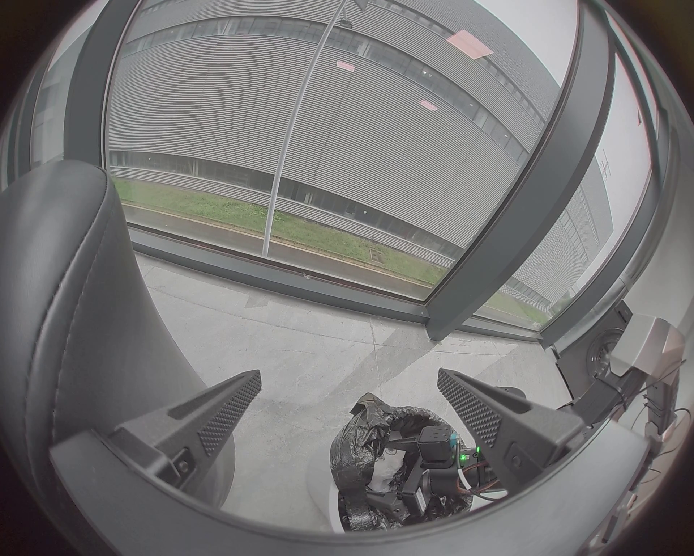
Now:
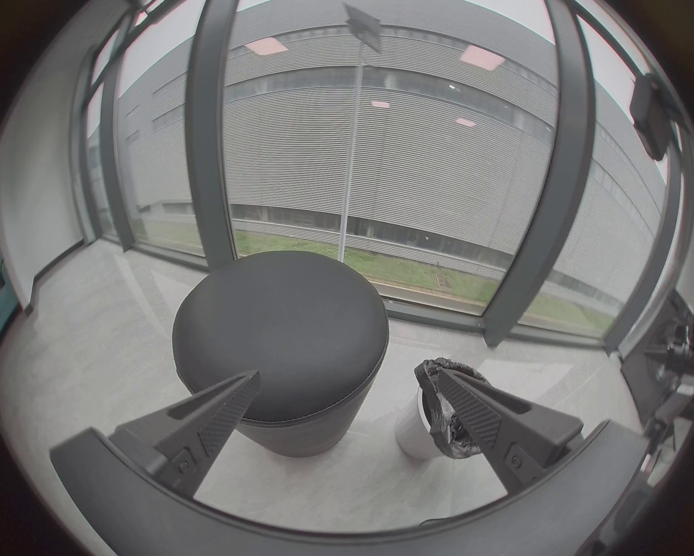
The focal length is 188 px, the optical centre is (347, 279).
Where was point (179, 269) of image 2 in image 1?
out of view
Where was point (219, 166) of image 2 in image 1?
out of view
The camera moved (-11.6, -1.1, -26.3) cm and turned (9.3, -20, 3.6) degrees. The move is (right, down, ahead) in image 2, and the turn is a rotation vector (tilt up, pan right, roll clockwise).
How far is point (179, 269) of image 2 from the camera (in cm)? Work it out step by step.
Same point in image 1: out of view, so can't triangulate
Estimated depth ≈ 100.1 cm
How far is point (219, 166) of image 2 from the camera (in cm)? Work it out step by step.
Same point in image 1: out of view, so can't triangulate
Estimated depth ≈ 70.1 cm
